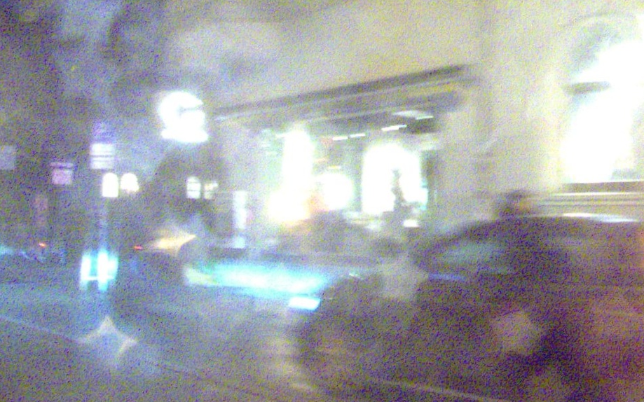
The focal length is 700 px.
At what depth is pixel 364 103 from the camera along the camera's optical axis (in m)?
10.6

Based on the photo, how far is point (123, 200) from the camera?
4439 cm

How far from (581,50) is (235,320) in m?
7.90

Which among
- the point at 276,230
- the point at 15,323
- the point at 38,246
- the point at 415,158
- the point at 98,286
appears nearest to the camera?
the point at 15,323

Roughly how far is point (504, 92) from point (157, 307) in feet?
20.9

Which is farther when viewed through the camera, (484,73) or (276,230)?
(276,230)

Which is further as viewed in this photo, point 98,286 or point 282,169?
point 98,286

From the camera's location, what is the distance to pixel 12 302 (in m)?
12.4

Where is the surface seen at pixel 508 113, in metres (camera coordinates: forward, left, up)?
(8.89, -2.44, 1.12)

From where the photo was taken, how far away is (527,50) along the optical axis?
8694mm

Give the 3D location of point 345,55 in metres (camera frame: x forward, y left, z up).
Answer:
(11.41, -0.40, 2.30)

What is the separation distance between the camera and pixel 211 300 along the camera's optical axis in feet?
39.4

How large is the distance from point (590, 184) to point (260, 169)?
6624 mm

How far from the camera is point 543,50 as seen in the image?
8512 mm

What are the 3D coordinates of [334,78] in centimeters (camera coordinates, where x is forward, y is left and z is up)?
(1157, -24, 196)

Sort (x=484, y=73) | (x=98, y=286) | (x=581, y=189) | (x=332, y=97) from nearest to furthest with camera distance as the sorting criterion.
(x=581, y=189)
(x=484, y=73)
(x=332, y=97)
(x=98, y=286)

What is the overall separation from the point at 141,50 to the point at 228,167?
3305cm

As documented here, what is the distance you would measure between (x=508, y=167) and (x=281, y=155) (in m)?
5.54

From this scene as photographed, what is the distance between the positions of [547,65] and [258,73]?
603cm

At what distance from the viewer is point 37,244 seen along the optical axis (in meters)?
22.9

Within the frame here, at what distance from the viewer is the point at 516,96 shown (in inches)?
346

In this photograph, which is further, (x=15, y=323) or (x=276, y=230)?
(x=276, y=230)

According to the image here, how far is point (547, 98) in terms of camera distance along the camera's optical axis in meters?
8.51
